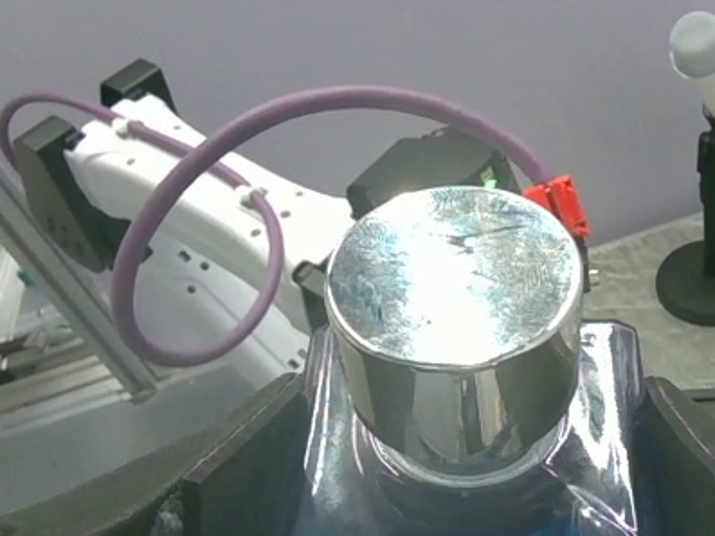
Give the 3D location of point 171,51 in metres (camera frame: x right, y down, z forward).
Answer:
(-0.153, -0.185, 0.714)

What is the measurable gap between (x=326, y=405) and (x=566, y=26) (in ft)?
2.249

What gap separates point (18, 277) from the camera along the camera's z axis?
1.163 meters

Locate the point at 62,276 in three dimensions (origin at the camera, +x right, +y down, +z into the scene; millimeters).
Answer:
(-270, 9, 794)

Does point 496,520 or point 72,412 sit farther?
point 72,412

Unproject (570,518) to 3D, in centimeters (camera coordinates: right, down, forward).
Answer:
(3.1, 3.7, 11.0)

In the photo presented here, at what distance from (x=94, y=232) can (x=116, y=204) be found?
0.132 feet

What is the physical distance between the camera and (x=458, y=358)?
0.093m

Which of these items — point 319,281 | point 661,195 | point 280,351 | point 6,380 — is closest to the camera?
point 319,281

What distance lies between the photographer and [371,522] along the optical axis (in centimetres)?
11.8

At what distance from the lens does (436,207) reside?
0.112 m

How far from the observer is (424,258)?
10.5 centimetres

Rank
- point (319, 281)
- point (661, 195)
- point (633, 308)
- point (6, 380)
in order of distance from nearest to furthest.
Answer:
point (319, 281) → point (633, 308) → point (661, 195) → point (6, 380)

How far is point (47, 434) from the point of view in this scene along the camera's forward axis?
92.1cm

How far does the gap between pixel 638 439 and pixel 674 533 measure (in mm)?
16

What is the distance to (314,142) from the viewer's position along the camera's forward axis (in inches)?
30.78

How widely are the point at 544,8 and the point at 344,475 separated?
2.241ft

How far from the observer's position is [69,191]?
0.497 m

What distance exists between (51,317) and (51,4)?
0.502 m

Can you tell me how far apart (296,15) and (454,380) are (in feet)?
2.150

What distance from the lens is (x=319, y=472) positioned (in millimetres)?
125

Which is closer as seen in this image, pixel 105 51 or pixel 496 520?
pixel 496 520

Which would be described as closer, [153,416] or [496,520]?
[496,520]
